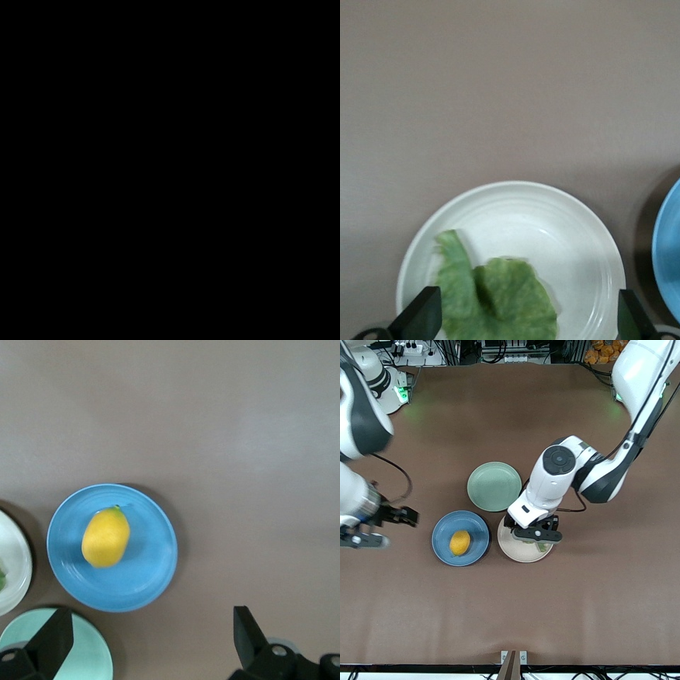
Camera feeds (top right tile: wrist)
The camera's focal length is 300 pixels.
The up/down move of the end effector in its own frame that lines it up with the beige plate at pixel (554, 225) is 1.8 cm up.
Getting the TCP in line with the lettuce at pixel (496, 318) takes 3.7 cm to the left and 6.1 cm down.
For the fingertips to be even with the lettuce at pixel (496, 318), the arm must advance 9.7 cm.
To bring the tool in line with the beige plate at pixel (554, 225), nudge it right.
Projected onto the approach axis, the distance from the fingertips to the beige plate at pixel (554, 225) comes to 12.2 cm.
